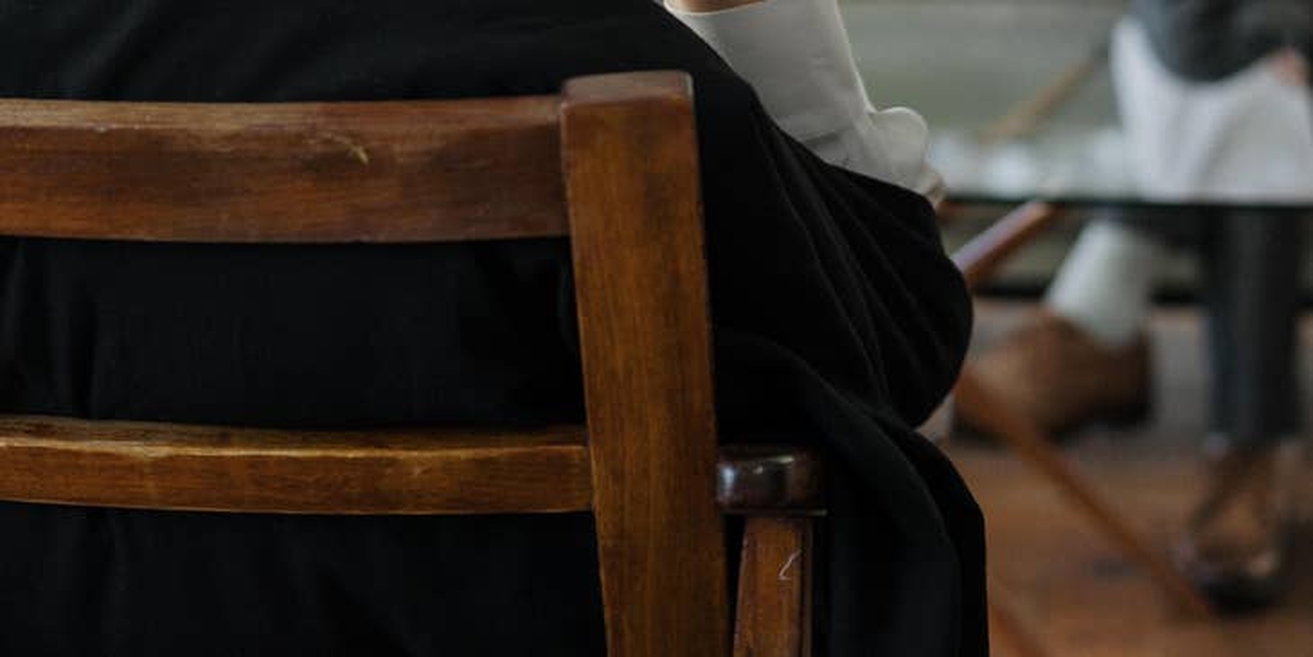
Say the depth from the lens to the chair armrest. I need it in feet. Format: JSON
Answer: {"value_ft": 4.7}
